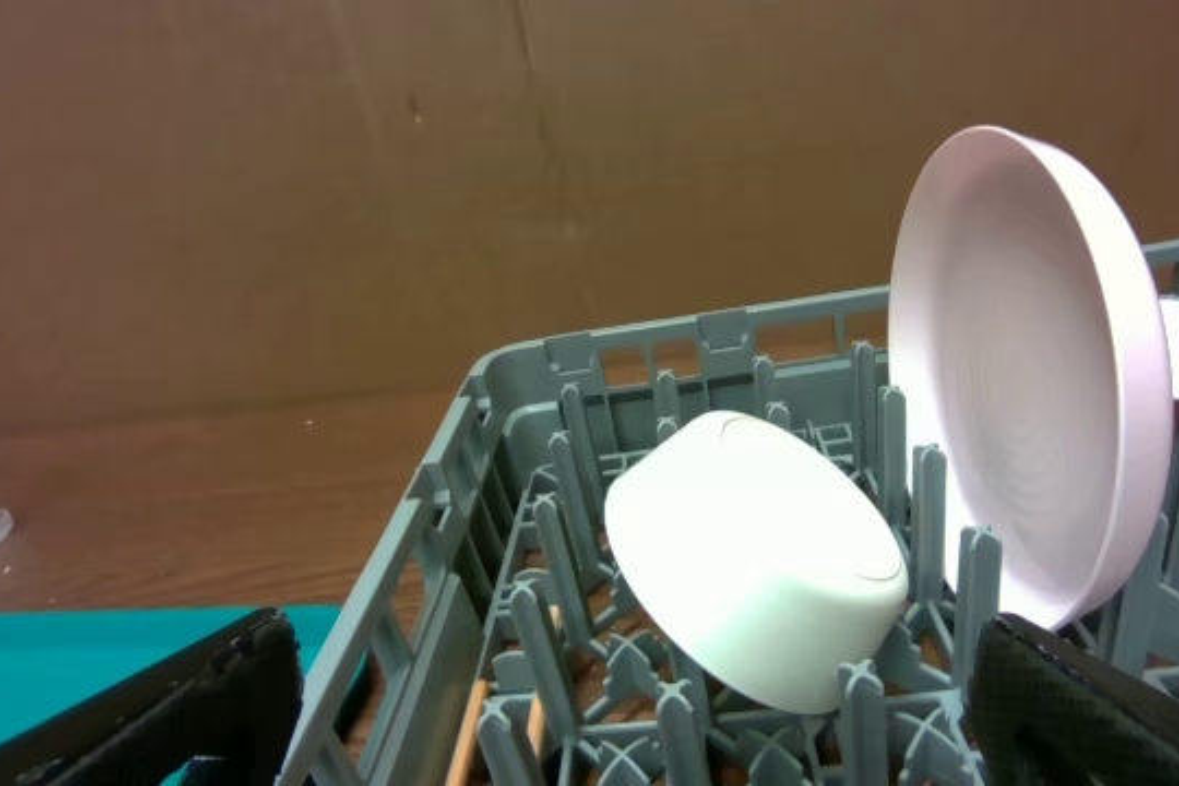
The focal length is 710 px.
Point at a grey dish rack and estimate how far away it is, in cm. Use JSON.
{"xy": [501, 448], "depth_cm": 42.2}
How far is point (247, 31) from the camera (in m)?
0.552
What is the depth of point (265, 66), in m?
0.562
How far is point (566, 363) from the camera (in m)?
0.441
